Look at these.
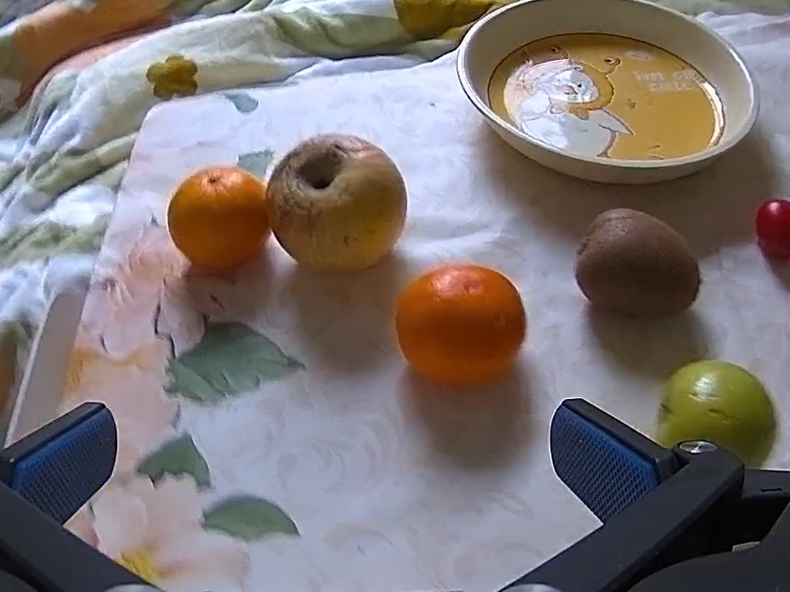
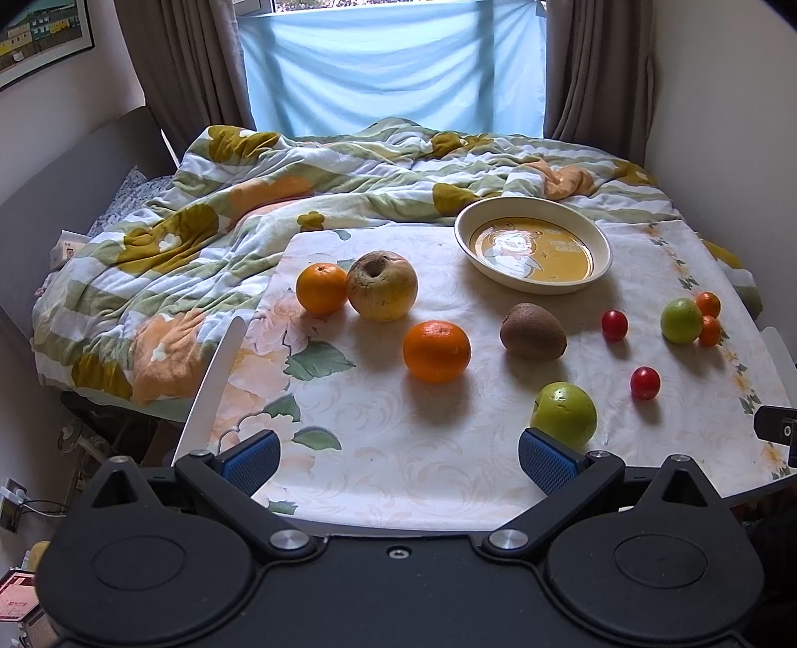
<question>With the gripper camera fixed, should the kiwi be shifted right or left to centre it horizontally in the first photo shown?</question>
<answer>left</answer>
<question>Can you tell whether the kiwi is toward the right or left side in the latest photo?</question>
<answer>right</answer>
